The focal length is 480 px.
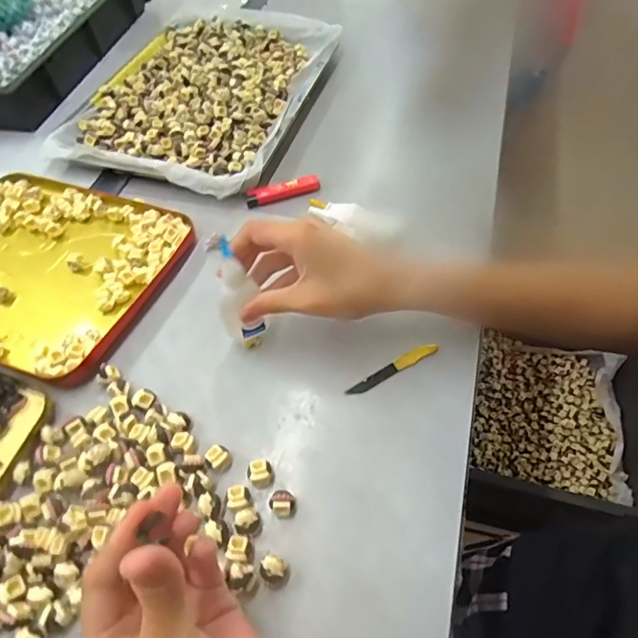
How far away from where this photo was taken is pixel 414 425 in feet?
1.15

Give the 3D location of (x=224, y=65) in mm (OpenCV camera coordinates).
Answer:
(-122, -326, 624)

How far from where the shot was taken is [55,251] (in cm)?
47.8

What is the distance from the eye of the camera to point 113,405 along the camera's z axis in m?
0.36

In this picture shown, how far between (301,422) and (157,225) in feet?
0.81

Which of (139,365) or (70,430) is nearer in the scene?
(70,430)

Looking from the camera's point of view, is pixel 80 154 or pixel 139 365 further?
pixel 80 154

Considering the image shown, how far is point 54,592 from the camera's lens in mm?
289

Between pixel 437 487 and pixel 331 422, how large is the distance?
8.4 centimetres

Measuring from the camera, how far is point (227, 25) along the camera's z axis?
0.69 m

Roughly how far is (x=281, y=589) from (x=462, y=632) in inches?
8.15

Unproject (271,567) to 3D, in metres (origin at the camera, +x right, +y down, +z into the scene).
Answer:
(-0.028, 0.147, 0.286)

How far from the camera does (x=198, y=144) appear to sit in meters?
0.53

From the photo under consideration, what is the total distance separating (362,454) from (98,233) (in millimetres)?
349

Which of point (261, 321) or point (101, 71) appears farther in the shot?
point (101, 71)

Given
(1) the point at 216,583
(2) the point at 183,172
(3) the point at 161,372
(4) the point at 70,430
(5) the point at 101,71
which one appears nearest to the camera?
(1) the point at 216,583

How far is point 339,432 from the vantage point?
1.137 feet

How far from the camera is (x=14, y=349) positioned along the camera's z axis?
40.9cm

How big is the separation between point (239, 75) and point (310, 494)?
513 millimetres

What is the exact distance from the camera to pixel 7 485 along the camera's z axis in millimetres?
333

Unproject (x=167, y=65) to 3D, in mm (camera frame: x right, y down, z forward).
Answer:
(-198, -331, 632)

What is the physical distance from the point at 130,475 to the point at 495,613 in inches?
12.65

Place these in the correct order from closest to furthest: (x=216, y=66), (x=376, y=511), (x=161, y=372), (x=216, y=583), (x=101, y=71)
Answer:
(x=216, y=583)
(x=376, y=511)
(x=161, y=372)
(x=216, y=66)
(x=101, y=71)
